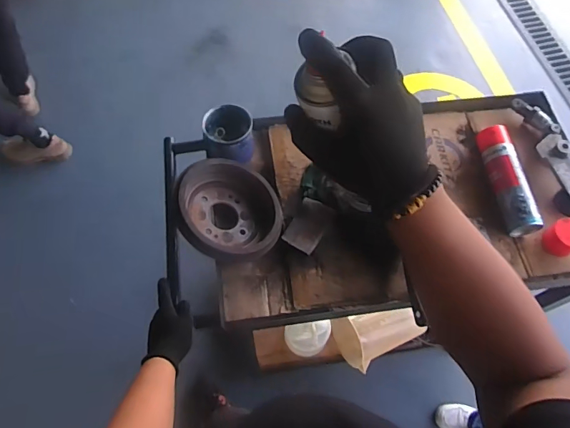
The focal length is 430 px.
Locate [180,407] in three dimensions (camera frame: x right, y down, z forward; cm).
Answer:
(-34.9, 64.8, 143.4)

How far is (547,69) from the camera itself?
2.115 metres

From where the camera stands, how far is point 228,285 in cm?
81.5

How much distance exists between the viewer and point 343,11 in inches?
101.86

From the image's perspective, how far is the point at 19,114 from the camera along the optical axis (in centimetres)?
166.8

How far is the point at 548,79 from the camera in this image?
2094 millimetres

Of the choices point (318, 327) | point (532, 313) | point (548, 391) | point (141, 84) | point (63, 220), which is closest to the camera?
point (548, 391)

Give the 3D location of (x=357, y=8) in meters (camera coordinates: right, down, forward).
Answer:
(0.436, -1.235, 2.560)

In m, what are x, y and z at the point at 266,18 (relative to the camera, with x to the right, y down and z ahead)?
(-0.117, -1.227, 2.689)

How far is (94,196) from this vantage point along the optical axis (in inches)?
77.17

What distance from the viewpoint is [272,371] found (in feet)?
4.820

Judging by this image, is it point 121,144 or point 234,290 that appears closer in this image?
point 234,290

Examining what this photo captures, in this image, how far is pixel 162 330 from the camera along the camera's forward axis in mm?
743

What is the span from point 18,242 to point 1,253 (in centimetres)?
7.3

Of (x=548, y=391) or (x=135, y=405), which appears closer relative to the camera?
(x=548, y=391)

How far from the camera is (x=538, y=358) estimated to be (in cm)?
37.3

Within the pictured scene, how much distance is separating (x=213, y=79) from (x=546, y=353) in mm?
2166

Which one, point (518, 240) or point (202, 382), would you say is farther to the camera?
point (202, 382)

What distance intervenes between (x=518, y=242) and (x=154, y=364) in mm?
728

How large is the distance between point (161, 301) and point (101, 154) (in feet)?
4.700

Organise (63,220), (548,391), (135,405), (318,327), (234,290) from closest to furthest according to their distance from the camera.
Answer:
(548,391)
(135,405)
(234,290)
(318,327)
(63,220)

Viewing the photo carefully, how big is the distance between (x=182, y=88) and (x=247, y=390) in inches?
59.03

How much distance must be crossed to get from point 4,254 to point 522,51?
2620 mm
